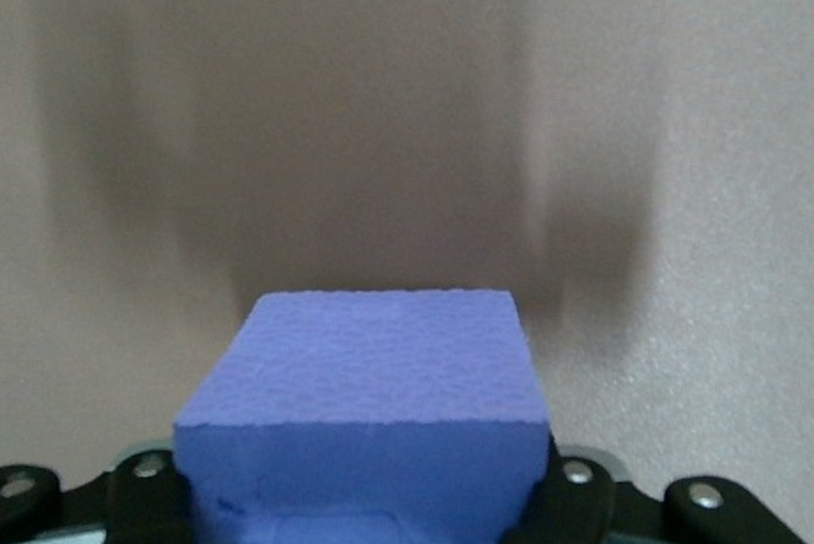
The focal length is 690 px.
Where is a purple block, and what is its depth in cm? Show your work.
Location: (361, 445)
Endpoints: (176, 439), (547, 439)
Size in the image = 547 − 176 = 371 px
Actual size ≈ 5.8 cm
Distance = focal length × actual size / size in the image = 690 × 5.8 / 371 = 10.8 cm
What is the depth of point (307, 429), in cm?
10.7
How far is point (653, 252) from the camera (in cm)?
15.3
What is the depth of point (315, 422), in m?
0.107
